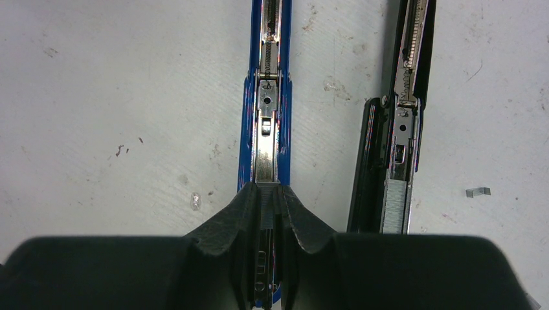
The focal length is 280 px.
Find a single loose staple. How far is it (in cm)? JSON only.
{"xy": [478, 190], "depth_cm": 19.3}
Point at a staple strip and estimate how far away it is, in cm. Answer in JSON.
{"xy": [395, 207], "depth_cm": 16.5}
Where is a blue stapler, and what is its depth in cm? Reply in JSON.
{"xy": [267, 97], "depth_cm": 16.6}
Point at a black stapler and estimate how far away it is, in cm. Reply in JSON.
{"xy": [401, 123], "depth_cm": 16.7}
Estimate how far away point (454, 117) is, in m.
0.194
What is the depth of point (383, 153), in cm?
16.9
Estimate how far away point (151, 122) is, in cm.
19.1
